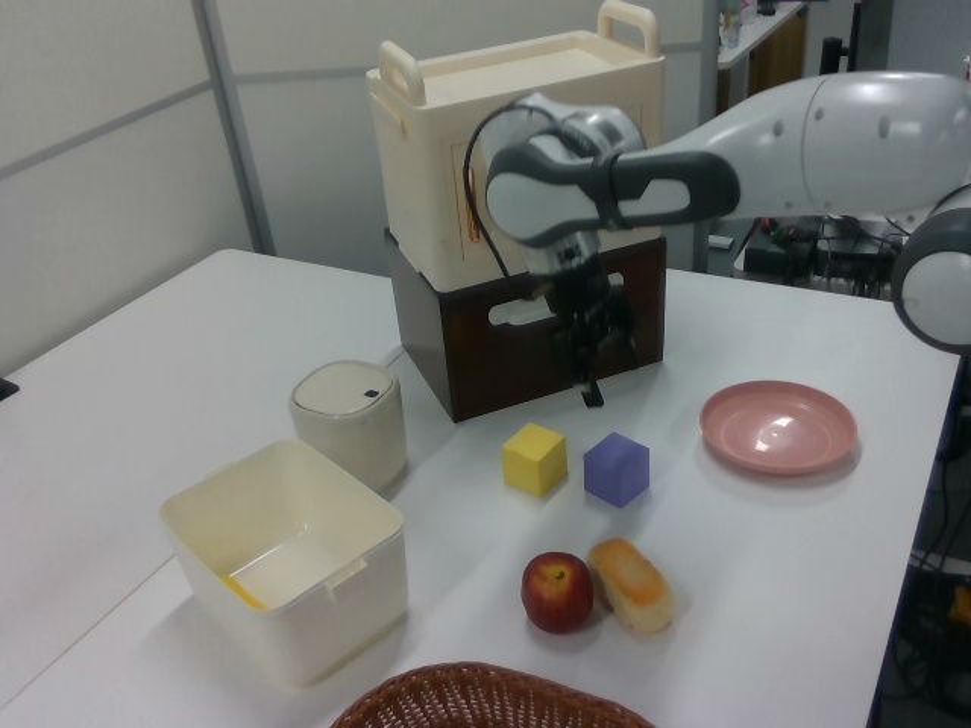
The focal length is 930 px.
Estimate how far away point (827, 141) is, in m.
0.69
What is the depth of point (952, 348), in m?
0.64
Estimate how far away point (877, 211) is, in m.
0.71
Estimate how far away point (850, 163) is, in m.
0.68
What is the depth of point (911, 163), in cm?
65.9
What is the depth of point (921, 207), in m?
0.69
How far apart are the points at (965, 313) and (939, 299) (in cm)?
1.8
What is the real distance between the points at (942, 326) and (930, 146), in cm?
12.9
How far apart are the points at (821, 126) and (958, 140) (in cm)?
9.4
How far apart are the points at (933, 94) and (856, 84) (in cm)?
5.9
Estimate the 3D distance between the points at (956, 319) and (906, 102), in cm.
16.2
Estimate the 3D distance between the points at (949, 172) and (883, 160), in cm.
4.4
